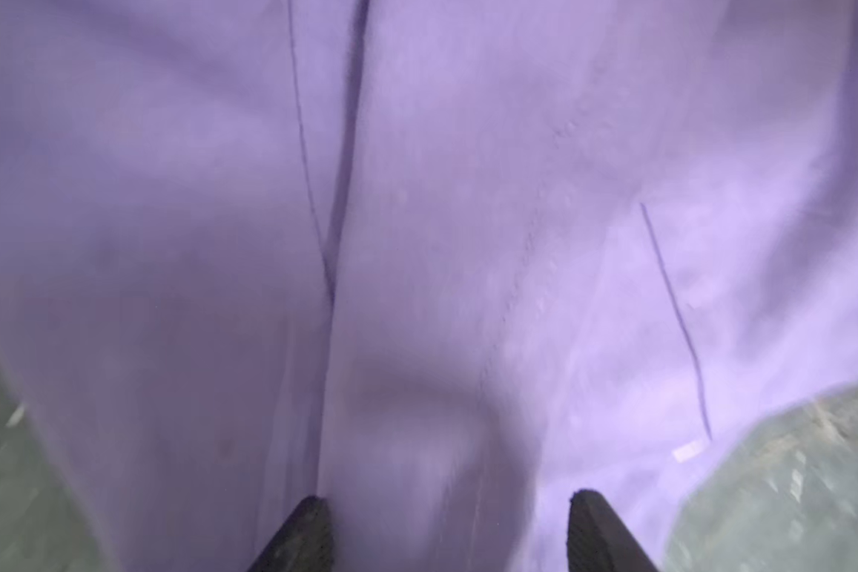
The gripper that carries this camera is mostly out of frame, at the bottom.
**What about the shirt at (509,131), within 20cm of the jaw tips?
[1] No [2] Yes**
2

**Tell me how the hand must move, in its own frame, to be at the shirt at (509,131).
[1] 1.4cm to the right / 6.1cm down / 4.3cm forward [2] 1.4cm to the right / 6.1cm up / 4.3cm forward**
2

